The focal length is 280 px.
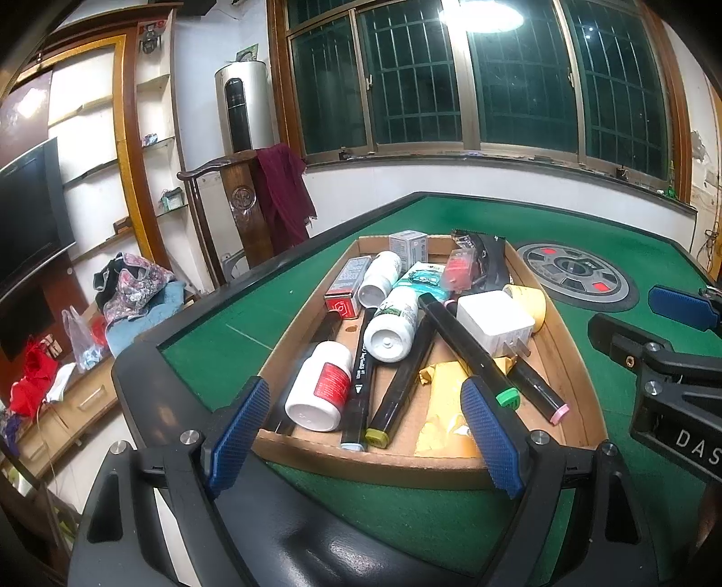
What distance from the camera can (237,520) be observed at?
10.2 centimetres

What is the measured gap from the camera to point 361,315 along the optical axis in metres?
0.27

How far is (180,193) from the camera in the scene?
1.37m

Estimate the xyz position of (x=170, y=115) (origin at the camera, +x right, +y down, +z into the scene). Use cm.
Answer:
(-116.4, -115.4, 107.6)

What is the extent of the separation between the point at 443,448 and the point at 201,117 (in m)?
2.04

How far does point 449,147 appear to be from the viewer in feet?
4.29

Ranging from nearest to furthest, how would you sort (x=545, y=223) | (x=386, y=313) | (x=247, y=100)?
(x=386, y=313) → (x=545, y=223) → (x=247, y=100)

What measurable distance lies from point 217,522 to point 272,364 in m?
0.14

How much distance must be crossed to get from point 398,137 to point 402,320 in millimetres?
1689

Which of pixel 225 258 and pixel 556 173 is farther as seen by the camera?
pixel 225 258

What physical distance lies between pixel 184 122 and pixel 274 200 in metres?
1.08

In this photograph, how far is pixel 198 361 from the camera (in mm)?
235

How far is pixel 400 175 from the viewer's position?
1.43 m

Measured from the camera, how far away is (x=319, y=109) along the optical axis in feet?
5.18

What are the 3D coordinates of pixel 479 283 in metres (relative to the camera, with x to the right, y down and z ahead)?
(0.109, -0.021, 0.241)

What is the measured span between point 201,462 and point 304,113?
2.16 meters

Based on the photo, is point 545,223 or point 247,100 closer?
point 545,223

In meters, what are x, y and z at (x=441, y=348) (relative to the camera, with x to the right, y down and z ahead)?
(0.062, 0.033, 0.211)

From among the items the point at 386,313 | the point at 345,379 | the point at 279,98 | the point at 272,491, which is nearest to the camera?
the point at 272,491

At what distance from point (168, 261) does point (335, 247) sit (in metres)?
1.56

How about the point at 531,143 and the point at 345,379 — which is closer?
the point at 345,379

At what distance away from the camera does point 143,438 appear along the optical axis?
0.14m

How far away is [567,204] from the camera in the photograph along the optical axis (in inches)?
39.47
